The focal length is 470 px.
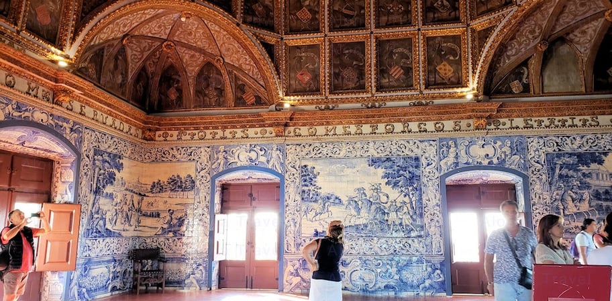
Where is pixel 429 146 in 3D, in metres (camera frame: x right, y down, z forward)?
(3.00, -0.09, 11.35)

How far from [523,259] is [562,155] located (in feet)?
23.9

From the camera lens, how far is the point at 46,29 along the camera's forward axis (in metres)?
8.95

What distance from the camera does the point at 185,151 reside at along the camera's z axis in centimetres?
1241

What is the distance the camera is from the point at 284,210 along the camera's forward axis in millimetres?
11672

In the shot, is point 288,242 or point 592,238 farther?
point 288,242

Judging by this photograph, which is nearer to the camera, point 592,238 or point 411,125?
point 592,238

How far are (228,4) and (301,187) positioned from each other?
4.79m

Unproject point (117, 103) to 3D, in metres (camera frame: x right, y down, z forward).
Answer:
(-4.46, -1.10, 11.01)

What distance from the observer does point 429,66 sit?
11508 millimetres

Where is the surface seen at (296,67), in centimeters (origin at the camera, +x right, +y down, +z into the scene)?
(-25, -213, 1197)

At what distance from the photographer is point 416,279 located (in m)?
10.9

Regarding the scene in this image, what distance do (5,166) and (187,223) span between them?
14.3ft

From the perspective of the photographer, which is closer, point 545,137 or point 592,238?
point 592,238

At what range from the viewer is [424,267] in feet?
35.7

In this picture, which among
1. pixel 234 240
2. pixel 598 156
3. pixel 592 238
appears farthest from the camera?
pixel 234 240

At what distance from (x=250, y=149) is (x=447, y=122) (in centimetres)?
502

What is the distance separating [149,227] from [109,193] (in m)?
1.63

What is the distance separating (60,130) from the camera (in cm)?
941

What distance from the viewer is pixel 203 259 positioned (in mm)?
11750

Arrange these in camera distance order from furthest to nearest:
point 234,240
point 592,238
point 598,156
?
point 234,240 > point 598,156 > point 592,238

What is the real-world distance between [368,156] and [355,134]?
0.63 meters

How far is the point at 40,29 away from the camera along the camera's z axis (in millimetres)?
8805
